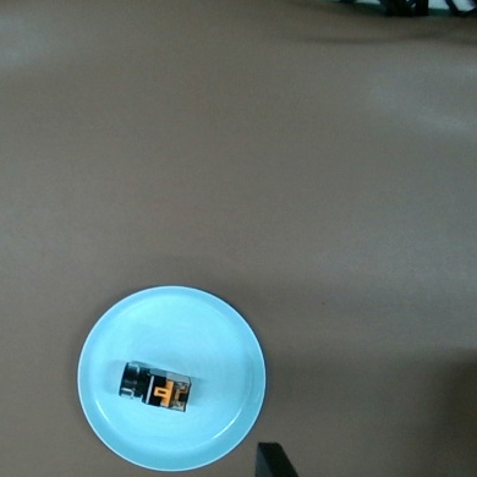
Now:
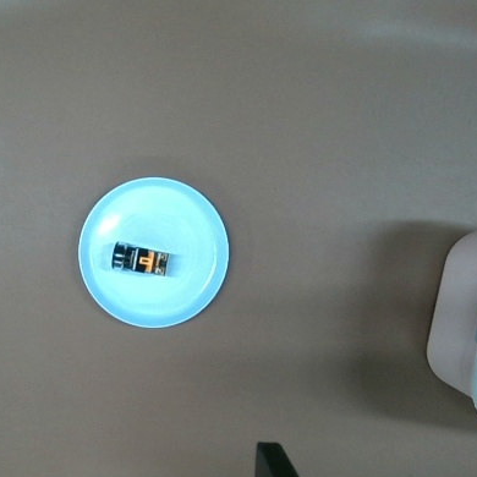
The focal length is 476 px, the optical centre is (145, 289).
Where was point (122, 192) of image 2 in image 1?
[137, 300]
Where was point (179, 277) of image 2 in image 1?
[201, 405]
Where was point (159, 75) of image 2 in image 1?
[188, 158]
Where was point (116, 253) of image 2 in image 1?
[126, 379]
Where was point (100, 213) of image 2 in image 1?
[108, 323]
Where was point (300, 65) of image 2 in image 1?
[360, 155]
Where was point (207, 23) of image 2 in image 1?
[249, 99]
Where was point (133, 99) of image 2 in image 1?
[155, 186]
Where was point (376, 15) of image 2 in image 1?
[453, 100]
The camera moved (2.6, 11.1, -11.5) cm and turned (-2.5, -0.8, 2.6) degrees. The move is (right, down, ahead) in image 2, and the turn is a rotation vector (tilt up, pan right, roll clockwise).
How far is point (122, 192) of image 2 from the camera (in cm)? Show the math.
In image 1: (137, 300)
Lens distortion: small
Without the rotation = (137, 300) rotated by (2.5, 0.8, -2.6) degrees = (144, 279)
Disparity in y = 279 - 192 = 87 px
Pixels from centre = 279 - 289 = -10 px
Depth = (focal length * move down - pixels from centre * move ahead) / disparity = (476 * 11.1 - (-10) * (-11.5)) / 87 = (5283.6 - 115) / 87 = 5168.6 / 87 = 59.4 cm
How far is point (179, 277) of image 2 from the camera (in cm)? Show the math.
In image 1: (201, 405)
Lens distortion: small
Without the rotation = (201, 405) rotated by (2.5, 0.8, -2.6) degrees = (212, 381)
Disparity in y = 381 - 277 = 104 px
Pixels from centre = 381 - 289 = 92 px
Depth = (focal length * move down - pixels from centre * move ahead) / disparity = (476 * 11.1 - 92 * (-11.5)) / 104 = (5283.6 - (-1058)) / 104 = 6341.6 / 104 = 61.0 cm
